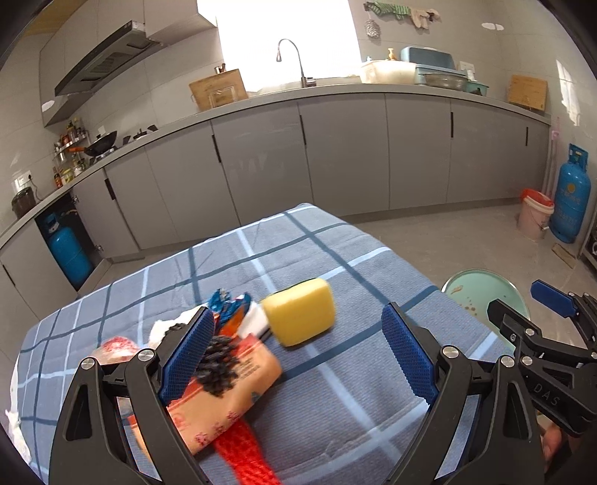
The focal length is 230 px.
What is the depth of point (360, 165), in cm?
109.0
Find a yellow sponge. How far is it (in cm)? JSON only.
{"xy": [299, 312], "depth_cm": 21.6}
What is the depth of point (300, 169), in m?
1.10
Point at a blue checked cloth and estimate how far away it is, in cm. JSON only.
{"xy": [343, 415], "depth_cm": 16.0}
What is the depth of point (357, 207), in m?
1.23
